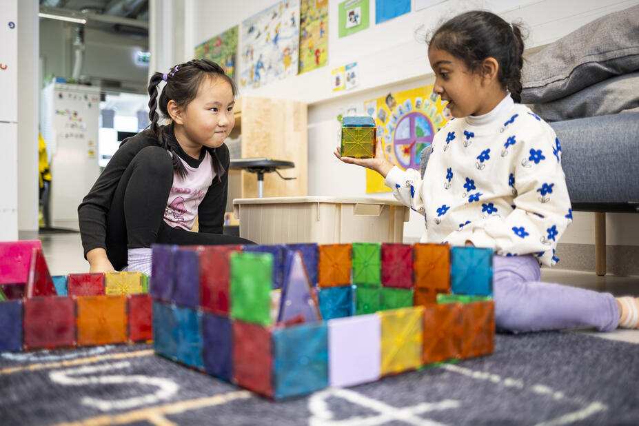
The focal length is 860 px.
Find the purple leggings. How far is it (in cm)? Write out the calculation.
Location: (545, 300)
Edge pixels: (493, 285), (618, 321)
Size in the image = sqrt((618 - 493)**2 + (321 - 285)**2) = 130 px
True size ~ 23.1 cm
Distance = focal length * true size / size in the image = 860 * 23.1 / 130 = 152.8 cm
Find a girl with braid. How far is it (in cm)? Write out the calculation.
Location: (165, 175)
Edge pixels: (113, 270), (222, 69)
Size in the image = sqrt((222 - 113)**2 + (270 - 69)**2) = 229 px
True size ~ 54.5 cm
Distance = focal length * true size / size in the image = 860 * 54.5 / 229 = 204.7 cm
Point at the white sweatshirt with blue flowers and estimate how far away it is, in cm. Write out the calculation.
Location: (492, 185)
Edge pixels: (389, 172), (566, 193)
Size in the image = sqrt((566 - 389)**2 + (193 - 172)**2) = 178 px
True size ~ 35.1 cm
Distance = focal length * true size / size in the image = 860 * 35.1 / 178 = 169.6 cm
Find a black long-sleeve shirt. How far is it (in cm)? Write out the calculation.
Location: (115, 171)
Edge pixels: (78, 207), (227, 173)
Size in the image = sqrt((227 - 78)**2 + (207 - 173)**2) = 153 px
True size ~ 35.9 cm
Distance = focal length * true size / size in the image = 860 * 35.9 / 153 = 201.8 cm
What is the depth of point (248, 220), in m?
2.462
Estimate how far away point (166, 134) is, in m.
2.075
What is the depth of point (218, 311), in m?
1.210
